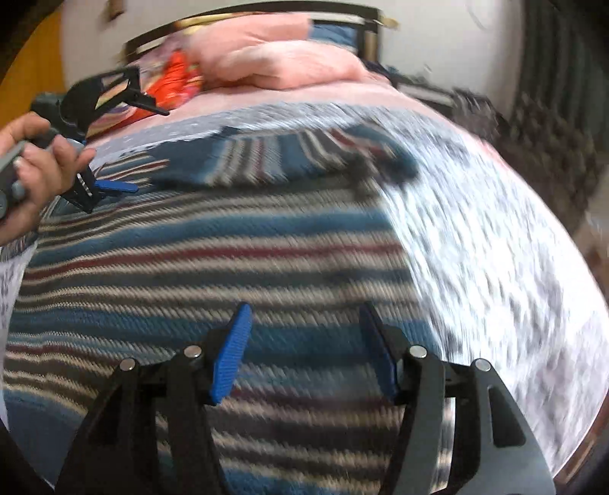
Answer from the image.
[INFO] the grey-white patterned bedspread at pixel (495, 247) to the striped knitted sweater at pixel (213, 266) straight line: 28 cm
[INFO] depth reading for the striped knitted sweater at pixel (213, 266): 17 cm
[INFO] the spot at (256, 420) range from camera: 10 cm
